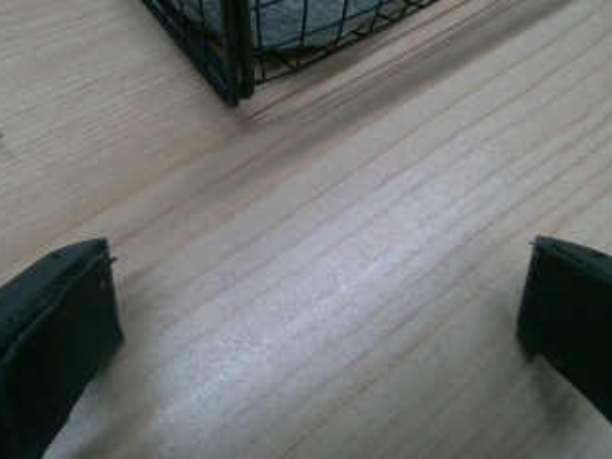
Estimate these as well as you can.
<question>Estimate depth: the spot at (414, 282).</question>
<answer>Around 4 inches.</answer>
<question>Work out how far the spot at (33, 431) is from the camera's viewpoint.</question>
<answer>Around 2 inches.</answer>
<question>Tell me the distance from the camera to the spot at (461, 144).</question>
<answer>Around 5 inches.</answer>
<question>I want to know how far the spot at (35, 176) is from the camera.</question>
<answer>Around 4 inches.</answer>
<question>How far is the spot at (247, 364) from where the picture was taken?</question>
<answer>Around 4 inches.</answer>
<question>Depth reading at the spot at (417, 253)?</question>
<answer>Around 4 inches.</answer>
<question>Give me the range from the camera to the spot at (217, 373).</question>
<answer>Around 4 inches.</answer>
